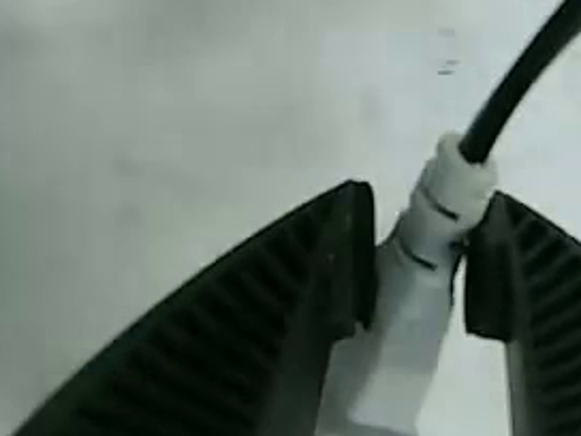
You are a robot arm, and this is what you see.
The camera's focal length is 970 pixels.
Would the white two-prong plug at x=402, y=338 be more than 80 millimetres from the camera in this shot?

Yep.

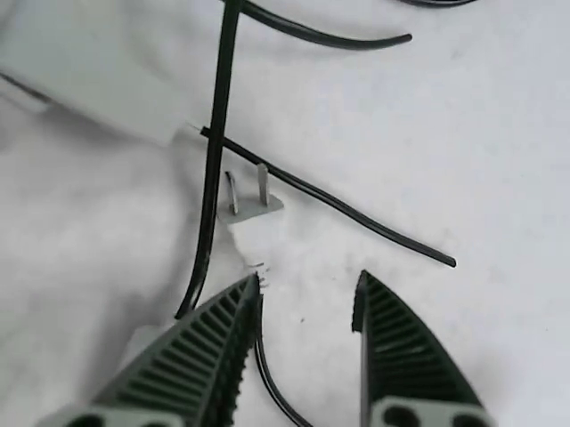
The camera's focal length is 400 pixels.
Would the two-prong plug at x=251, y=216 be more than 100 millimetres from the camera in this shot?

Yep.

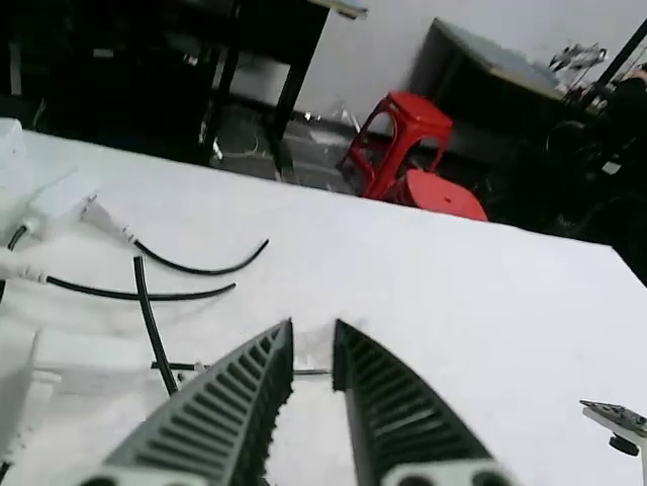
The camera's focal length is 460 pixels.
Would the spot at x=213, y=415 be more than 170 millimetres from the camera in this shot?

Nope.

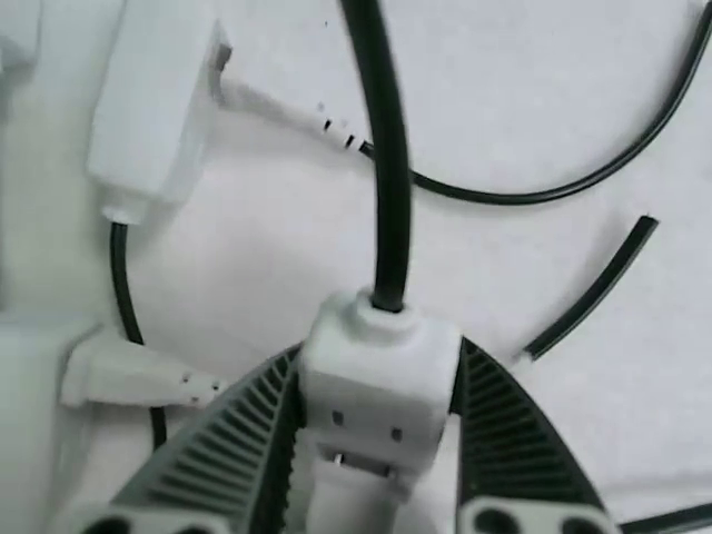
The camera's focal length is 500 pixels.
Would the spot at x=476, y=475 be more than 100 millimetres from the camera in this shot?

Nope.

